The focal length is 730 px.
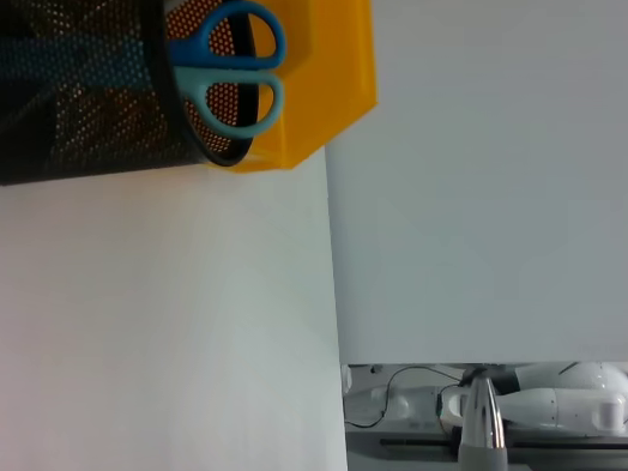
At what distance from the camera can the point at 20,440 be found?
29.8 cm

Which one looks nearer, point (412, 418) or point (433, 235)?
point (433, 235)

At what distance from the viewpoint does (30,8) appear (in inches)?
9.67

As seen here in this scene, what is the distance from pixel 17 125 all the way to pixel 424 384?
1652mm

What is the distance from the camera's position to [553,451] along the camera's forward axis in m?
1.845

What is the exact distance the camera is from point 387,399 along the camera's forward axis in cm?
179.4

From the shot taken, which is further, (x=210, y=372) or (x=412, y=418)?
(x=412, y=418)

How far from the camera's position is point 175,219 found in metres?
0.444

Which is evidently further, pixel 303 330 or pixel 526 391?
pixel 526 391

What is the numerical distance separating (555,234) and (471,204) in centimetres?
8.8

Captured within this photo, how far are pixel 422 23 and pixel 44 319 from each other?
58.3 centimetres

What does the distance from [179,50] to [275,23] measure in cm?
3.9

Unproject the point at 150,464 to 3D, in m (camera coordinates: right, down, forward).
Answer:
(-0.089, 0.125, 0.394)

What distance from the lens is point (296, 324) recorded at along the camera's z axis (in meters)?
0.651

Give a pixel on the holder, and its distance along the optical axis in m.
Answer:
[58, 88], 0.246 m

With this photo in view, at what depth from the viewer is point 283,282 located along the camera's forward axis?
2.058ft

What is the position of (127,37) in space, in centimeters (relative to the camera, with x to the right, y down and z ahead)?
(-5.9, -6.2, 23.3)

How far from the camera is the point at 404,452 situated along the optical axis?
1.916m
